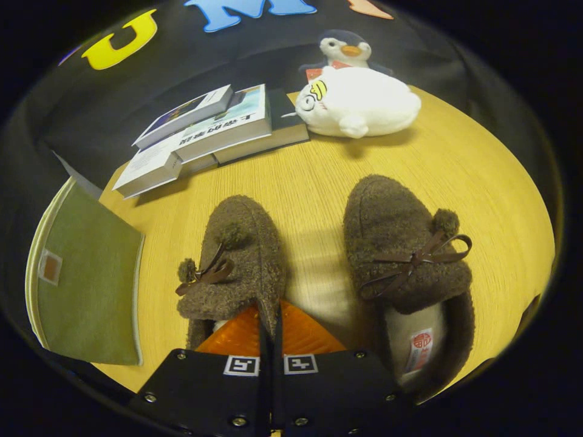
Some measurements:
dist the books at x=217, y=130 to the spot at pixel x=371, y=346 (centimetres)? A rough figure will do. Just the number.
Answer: 36
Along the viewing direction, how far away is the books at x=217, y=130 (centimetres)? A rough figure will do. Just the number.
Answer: 26
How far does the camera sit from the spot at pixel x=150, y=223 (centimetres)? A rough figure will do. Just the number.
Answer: 29
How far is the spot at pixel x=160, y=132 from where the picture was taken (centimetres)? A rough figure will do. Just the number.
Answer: 31
